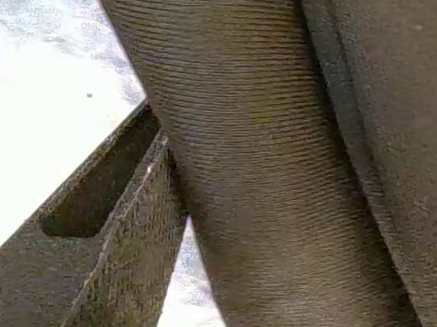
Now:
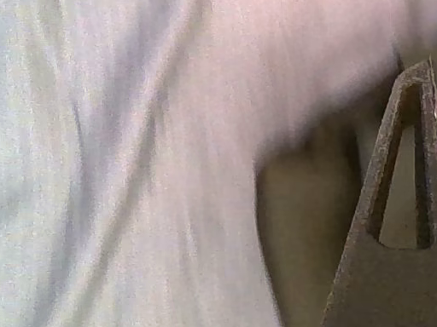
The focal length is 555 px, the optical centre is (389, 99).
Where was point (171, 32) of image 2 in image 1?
out of view
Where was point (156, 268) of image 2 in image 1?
out of view
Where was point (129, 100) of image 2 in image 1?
out of view
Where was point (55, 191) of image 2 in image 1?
out of view
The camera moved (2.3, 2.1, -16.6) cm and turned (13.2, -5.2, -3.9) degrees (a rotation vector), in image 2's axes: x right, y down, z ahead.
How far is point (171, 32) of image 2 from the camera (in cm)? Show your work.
In image 1: out of view, so can't triangulate
Depth ≈ 27.2 cm
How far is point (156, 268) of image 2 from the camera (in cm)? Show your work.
In image 1: out of view, so can't triangulate
Depth ≈ 27.5 cm
